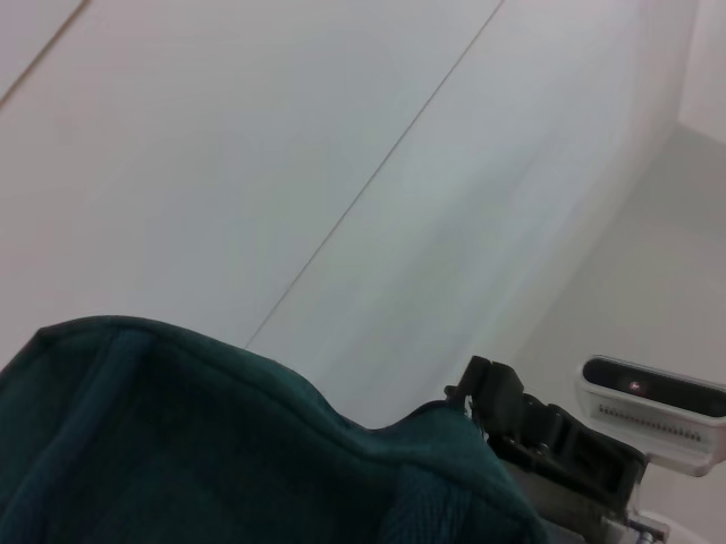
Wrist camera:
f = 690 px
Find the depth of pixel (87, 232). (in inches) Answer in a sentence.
Pixel (87, 232) lies at roughly 18.9 in from the camera.

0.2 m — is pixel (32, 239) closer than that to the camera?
no

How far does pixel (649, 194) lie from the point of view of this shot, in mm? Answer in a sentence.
Measured from the camera, pixel (649, 194) is 1653 mm away.

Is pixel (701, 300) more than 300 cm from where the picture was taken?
no

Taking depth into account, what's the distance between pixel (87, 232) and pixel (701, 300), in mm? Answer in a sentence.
Taking depth into account, pixel (87, 232) and pixel (701, 300) are 1450 mm apart.

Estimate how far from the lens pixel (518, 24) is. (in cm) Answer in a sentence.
From where the picture was taken, pixel (518, 24) is about 77.8 cm away.

